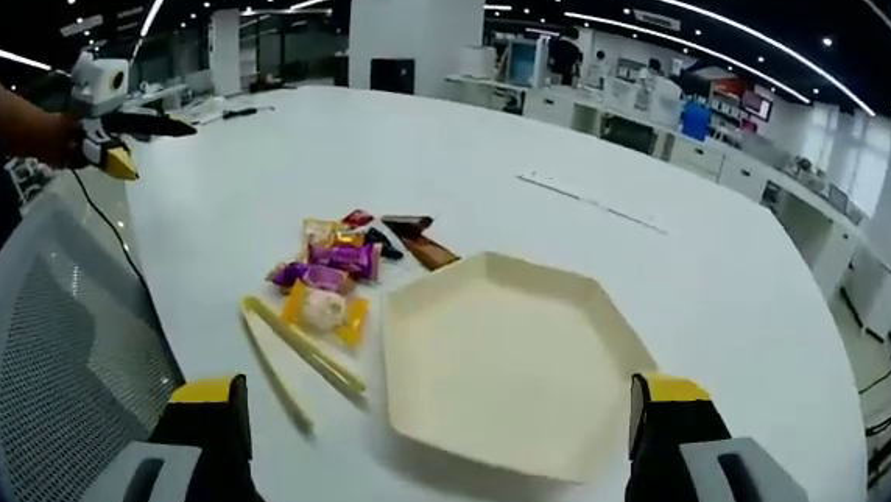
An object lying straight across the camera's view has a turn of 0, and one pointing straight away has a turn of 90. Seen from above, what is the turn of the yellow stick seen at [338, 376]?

30 deg

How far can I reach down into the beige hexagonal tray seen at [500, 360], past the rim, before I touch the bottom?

24 mm

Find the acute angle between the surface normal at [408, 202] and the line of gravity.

0 deg

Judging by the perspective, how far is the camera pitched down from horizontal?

34 deg

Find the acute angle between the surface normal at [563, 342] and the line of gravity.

0 deg

